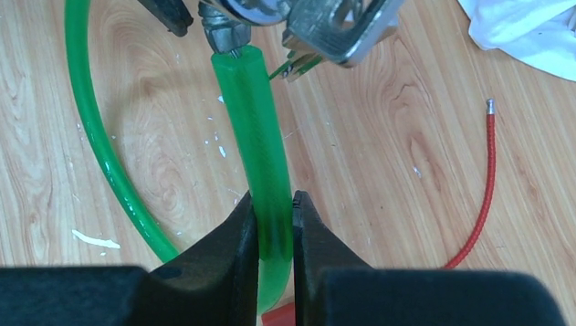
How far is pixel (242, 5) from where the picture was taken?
6.2 centimeters

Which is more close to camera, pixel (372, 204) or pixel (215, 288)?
pixel (215, 288)

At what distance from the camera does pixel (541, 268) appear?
31.0 centimeters

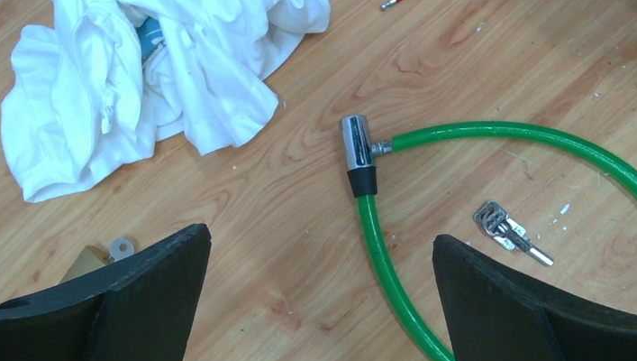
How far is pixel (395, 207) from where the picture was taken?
28.3 centimeters

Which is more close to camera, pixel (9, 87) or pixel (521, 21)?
pixel (521, 21)

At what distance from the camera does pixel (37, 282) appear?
31.5 centimeters

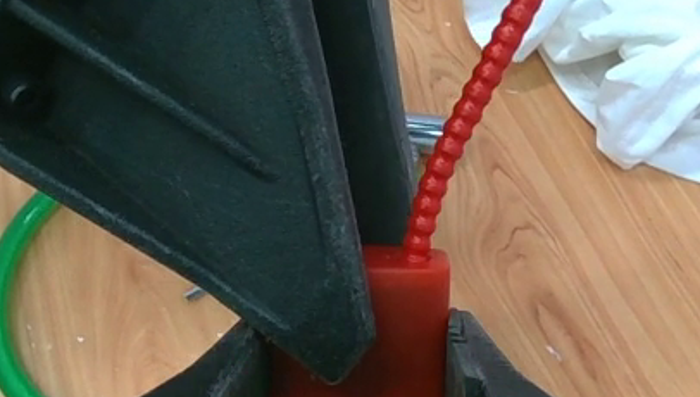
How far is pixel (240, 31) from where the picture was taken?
11.9 centimeters

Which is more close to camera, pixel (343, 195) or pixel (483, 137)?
pixel (343, 195)

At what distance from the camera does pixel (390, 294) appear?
13.0 centimeters

